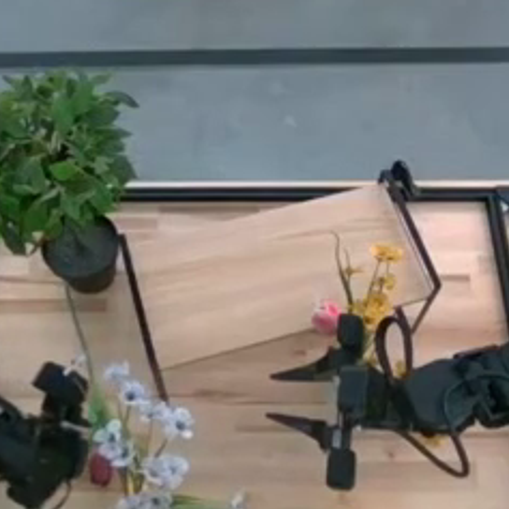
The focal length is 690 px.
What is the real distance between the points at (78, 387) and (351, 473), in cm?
37.2
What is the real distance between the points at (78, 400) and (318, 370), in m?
0.327
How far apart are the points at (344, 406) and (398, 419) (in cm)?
6.9
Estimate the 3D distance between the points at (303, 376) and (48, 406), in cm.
35.5
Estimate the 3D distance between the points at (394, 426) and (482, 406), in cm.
9.3
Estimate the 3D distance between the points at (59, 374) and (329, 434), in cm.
37.0
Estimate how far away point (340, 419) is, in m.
0.747
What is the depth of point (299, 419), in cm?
74.8
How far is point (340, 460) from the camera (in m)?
0.705
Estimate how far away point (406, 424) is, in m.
0.718
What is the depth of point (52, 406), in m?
0.896
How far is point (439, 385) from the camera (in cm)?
64.2
